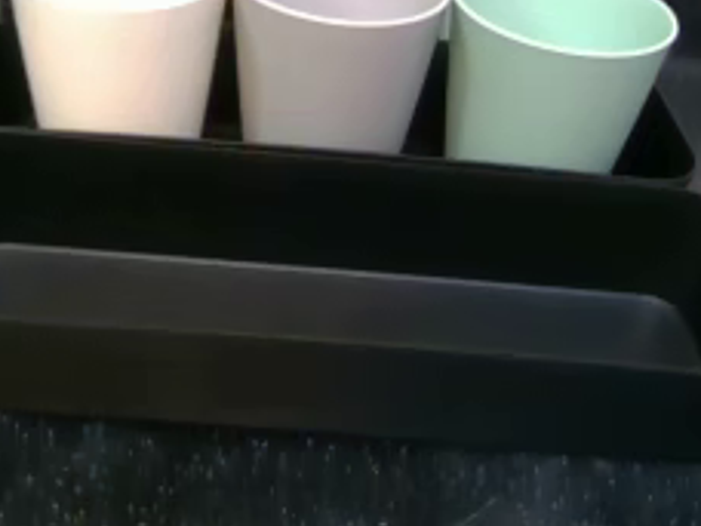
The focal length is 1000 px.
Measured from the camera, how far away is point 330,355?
0.262 m

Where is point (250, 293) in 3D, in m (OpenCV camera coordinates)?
(-0.034, 0.010, 0.332)

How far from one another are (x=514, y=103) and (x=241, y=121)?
0.103 metres

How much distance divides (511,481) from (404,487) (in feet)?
0.102

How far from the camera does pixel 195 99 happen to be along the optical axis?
1.144ft

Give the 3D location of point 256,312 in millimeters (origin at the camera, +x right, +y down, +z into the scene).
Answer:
(-31, 16, 327)

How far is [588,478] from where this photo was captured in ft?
0.958

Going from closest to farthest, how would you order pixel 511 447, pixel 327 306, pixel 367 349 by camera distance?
pixel 367 349
pixel 511 447
pixel 327 306

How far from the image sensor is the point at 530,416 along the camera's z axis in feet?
0.922

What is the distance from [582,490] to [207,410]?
0.350ft

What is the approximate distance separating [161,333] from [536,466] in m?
0.115

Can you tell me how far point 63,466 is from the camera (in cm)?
27.2

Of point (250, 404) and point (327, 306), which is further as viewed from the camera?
point (327, 306)

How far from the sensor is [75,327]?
253 millimetres

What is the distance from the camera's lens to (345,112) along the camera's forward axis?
0.334 metres

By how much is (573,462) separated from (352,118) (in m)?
0.130

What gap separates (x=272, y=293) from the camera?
1.092 ft

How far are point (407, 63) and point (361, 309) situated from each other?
0.083m

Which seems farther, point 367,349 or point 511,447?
point 511,447

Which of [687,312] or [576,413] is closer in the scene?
[576,413]

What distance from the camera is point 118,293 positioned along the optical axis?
32.6cm

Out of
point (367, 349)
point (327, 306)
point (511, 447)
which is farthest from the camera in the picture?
point (327, 306)

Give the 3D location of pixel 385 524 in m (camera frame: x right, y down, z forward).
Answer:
(0.009, 0.068, 0.271)
